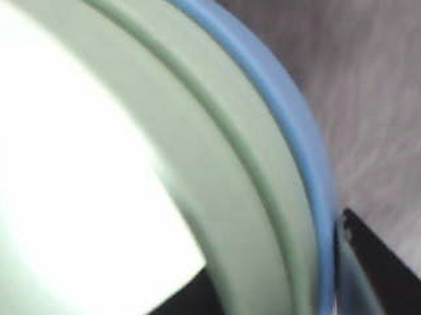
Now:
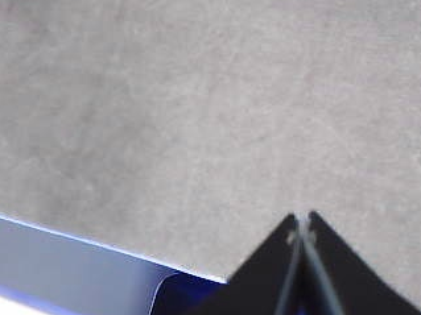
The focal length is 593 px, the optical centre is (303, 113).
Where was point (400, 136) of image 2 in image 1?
out of view
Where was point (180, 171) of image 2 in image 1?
out of view
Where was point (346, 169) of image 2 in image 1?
out of view
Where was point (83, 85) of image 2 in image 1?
hidden
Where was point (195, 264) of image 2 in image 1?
out of view
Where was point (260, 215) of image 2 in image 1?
out of view
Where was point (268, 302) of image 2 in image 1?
on the gripper
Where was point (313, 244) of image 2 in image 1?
on the gripper
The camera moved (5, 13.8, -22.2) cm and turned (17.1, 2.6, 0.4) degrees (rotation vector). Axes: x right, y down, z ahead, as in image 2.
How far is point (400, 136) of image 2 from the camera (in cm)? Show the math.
Same point in image 1: out of view, so can't triangulate
Depth by eye ≈ 35.7 cm
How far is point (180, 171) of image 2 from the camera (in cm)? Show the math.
Same point in image 1: out of view, so can't triangulate
Depth by eye ≈ 39.2 cm
